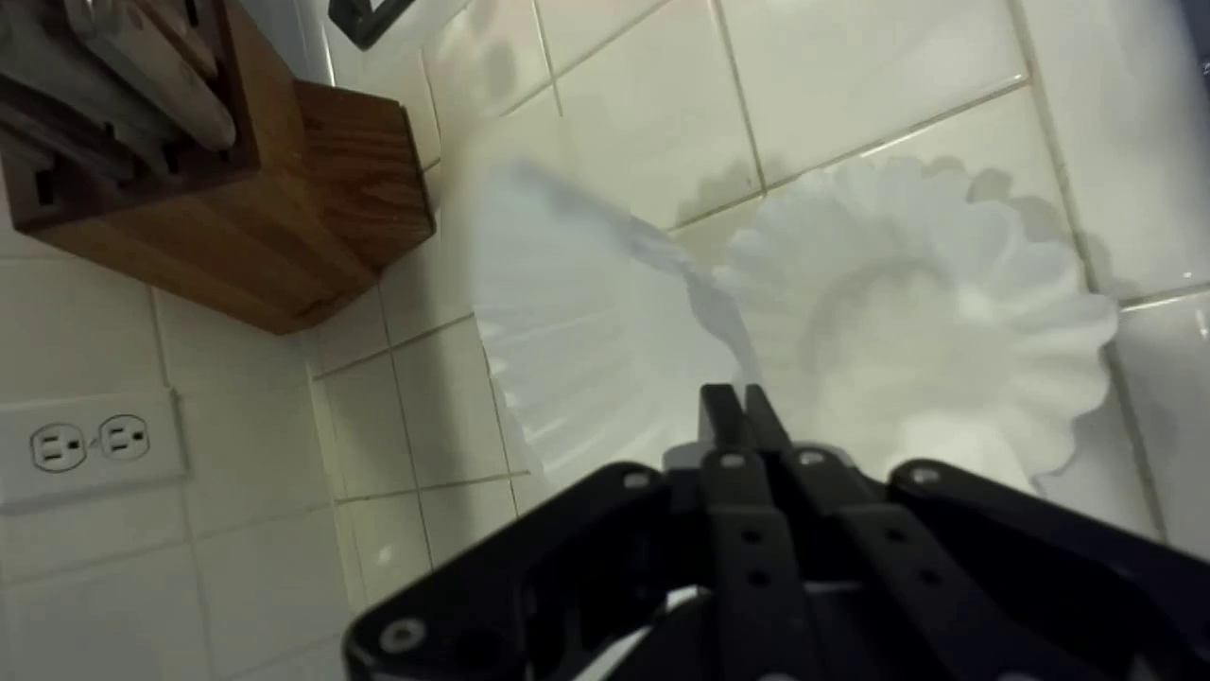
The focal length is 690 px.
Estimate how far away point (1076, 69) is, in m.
0.244
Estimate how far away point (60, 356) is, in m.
0.519
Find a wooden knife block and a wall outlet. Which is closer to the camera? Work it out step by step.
Wooden knife block: pixel (340, 207), depth ~ 45.1 cm
Wall outlet: pixel (104, 445), depth ~ 52.6 cm
Depths: 45.1 < 52.6
Closer to the camera: wooden knife block
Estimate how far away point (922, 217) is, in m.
0.272
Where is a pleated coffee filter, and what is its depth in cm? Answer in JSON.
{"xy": [596, 351], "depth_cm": 22.0}
